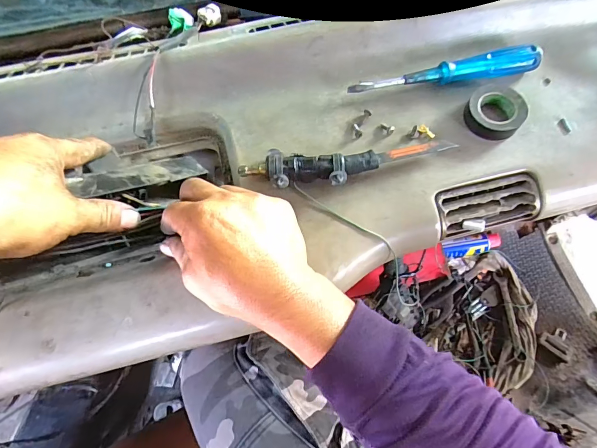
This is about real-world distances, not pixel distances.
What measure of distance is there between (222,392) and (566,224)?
1466 millimetres

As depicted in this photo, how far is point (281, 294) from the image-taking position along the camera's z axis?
0.853 feet

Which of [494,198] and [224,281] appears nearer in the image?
[224,281]

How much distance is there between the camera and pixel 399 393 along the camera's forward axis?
241 millimetres

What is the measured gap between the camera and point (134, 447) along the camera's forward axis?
1.712 ft

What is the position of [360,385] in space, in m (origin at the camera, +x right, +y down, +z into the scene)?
(0.042, 0.107, 0.248)

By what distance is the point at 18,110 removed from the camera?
0.377 metres

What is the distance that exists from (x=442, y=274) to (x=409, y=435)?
0.564m

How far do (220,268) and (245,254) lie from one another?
1.9 centimetres

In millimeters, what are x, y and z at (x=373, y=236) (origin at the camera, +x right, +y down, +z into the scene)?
(68, 11, 334)

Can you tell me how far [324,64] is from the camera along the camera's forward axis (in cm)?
38.4

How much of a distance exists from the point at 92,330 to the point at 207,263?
0.127 m

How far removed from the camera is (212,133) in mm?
392

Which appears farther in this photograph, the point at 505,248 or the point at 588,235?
the point at 588,235

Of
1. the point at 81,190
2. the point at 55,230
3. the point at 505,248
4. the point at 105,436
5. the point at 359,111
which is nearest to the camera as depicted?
the point at 55,230

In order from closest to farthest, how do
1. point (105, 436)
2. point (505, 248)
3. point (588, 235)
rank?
point (105, 436), point (505, 248), point (588, 235)

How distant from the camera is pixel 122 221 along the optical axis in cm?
30.4

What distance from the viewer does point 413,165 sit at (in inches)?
13.64

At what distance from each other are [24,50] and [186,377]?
1.410 feet

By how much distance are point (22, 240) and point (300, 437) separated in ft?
0.953

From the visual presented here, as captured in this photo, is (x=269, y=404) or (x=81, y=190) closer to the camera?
(x=81, y=190)

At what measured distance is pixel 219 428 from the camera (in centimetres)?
38.3

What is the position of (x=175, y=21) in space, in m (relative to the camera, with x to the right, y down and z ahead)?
(-0.139, -0.229, 0.433)
